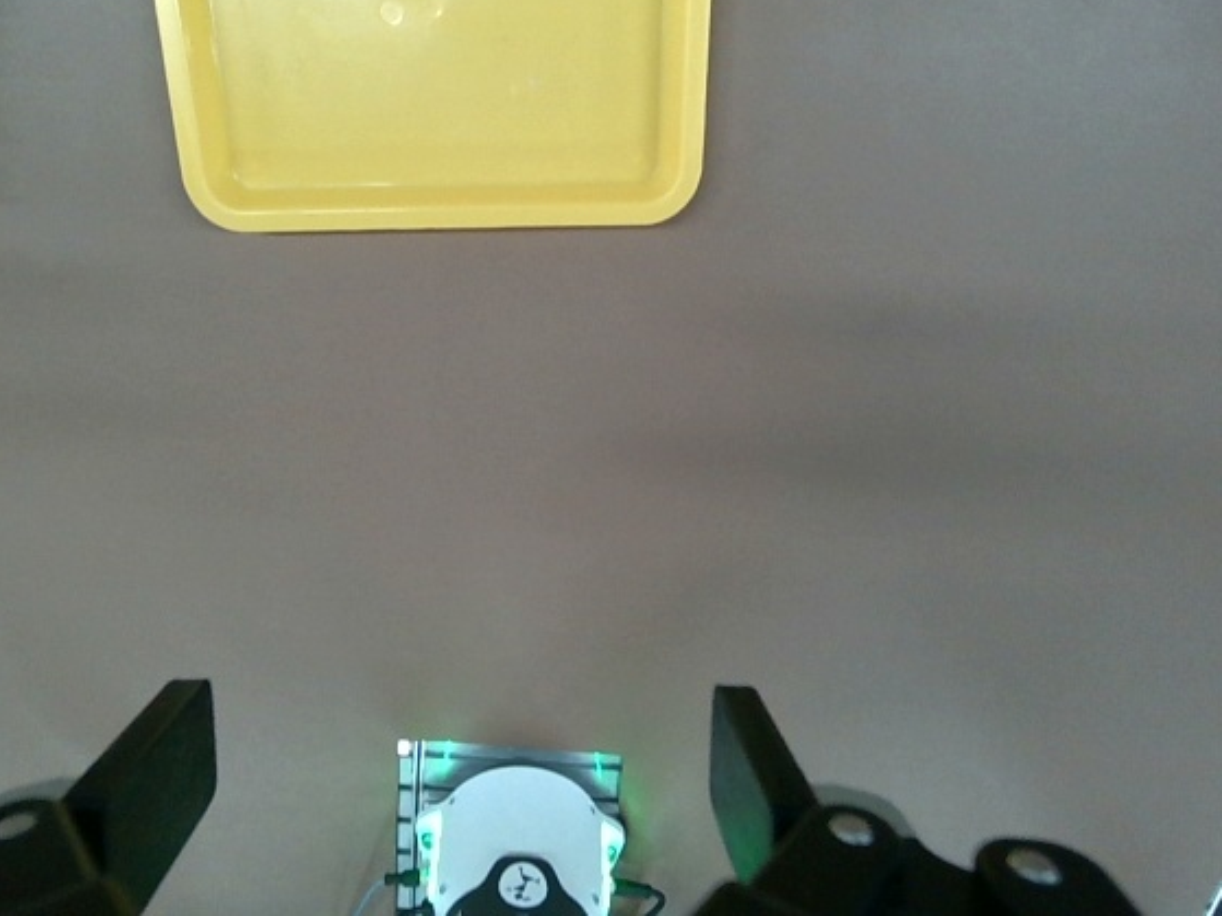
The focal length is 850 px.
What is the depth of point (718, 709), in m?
0.142
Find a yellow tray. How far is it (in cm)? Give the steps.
Position in the image: (407, 47)
Opposite edges: (162, 49), (707, 49)
Span in the image = 707 − 162 = 545 px
Actual span ≈ 33.5 cm
Depth = focal length × actual span / span in the image = 850 × 33.5 / 545 = 52.2 cm
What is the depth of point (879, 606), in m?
0.685
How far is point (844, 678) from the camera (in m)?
0.711
